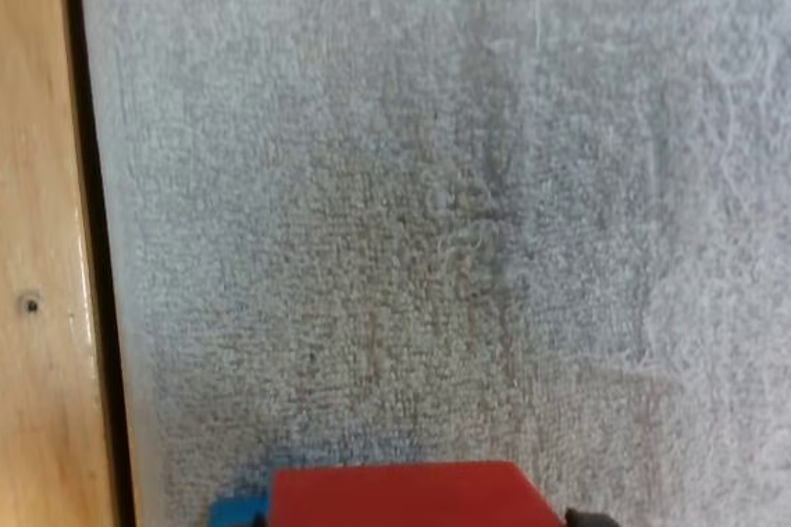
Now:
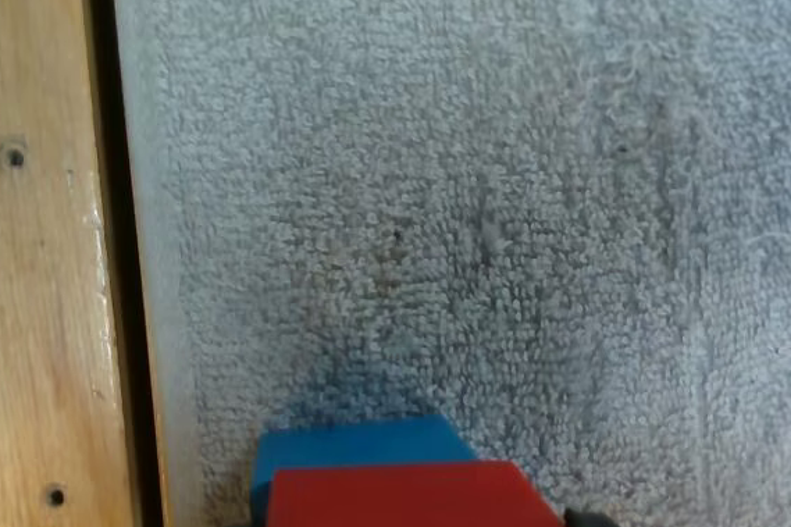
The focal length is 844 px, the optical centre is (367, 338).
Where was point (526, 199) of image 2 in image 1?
[405, 331]
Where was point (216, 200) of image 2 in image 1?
[178, 334]
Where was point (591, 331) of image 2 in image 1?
[454, 424]
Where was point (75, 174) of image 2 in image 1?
[76, 316]
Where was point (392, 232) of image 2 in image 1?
[308, 355]
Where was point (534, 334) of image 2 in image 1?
[413, 426]
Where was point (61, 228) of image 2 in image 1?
[66, 358]
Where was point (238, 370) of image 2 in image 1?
[195, 455]
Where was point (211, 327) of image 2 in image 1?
[176, 424]
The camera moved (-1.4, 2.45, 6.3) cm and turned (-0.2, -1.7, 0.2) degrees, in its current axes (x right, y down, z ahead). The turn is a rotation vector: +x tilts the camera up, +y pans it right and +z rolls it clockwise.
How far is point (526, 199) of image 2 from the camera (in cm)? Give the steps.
In image 1: (405, 331)
Lens distortion: small
Without the rotation = (405, 331) rotated by (0.2, 1.7, -0.2) degrees = (430, 328)
Disparity in y = 328 − 199 = 129 px
Pixels from centre = 328 − 338 = -10 px
Depth = (focal length × move down − pixels from centre × move ahead) / disparity = (844 × 2.45 − (-10) × 6.3) / 129 = (2067.8 − (-63)) / 129 = 2130.8 / 129 = 16.5 cm
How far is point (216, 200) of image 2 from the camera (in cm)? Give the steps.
In image 1: (178, 334)
Lens distortion: small
Without the rotation = (178, 334) rotated by (0.2, 1.7, -0.2) degrees = (204, 332)
Disparity in y = 332 − 200 = 132 px
Pixels from centre = 332 − 338 = -6 px
Depth = (focal length × move down − pixels from centre × move ahead) / disparity = (844 × 2.45 − (-6) × 6.3) / 132 = (2067.8 − (-37.8)) / 132 = 2105.6 / 132 = 16.0 cm
